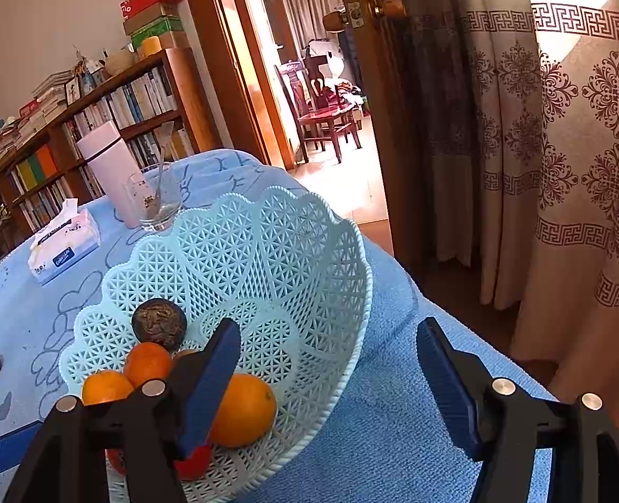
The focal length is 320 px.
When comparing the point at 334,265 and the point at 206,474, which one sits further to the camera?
the point at 334,265

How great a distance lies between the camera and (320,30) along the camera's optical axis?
408.9cm

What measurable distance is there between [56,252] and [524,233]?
1.002 meters

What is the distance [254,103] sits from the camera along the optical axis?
53.97 inches

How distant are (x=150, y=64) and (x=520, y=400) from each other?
1.415m

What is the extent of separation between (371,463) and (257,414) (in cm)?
5.4

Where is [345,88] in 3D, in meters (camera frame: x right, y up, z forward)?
(0.373, 1.736, 3.127)

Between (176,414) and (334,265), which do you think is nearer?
(176,414)

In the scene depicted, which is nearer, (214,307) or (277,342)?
(277,342)

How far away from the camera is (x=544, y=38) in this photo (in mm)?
314

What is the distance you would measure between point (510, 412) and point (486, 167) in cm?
79.7

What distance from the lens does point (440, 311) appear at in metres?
0.168

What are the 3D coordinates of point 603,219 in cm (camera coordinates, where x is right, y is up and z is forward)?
(54.0, 5.3, 41.0)

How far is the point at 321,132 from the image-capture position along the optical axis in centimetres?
284.7

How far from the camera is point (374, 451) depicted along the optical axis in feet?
0.387

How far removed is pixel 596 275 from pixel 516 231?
0.941ft

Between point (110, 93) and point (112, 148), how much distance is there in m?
1.139

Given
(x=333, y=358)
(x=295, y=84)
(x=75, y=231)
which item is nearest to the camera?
(x=333, y=358)

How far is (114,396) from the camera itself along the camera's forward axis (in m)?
0.137

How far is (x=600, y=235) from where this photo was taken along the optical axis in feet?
1.395

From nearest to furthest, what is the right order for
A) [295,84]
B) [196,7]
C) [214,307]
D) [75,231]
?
[214,307] < [75,231] < [196,7] < [295,84]

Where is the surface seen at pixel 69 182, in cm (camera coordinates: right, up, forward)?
(-130.2, 35.6, 136.2)

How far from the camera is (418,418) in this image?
122mm
